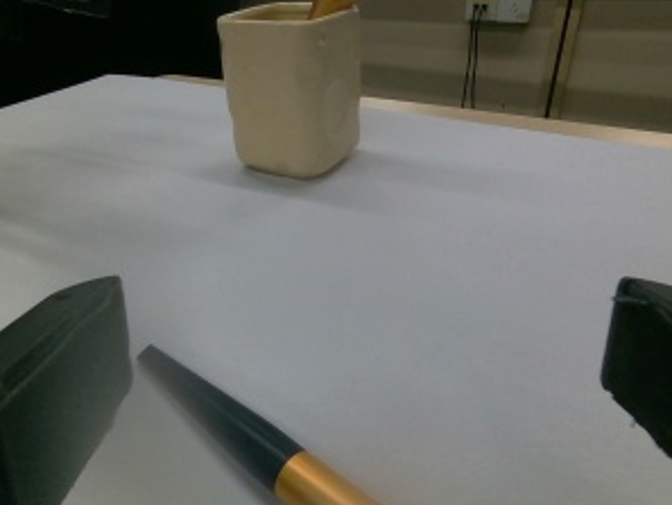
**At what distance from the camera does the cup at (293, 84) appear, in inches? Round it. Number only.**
13

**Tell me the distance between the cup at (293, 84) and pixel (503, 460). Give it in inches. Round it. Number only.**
10

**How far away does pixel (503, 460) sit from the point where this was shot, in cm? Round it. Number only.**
17

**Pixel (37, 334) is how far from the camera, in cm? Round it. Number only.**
6

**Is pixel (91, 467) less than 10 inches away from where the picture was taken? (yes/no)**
Yes.

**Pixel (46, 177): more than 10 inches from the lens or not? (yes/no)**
Yes.

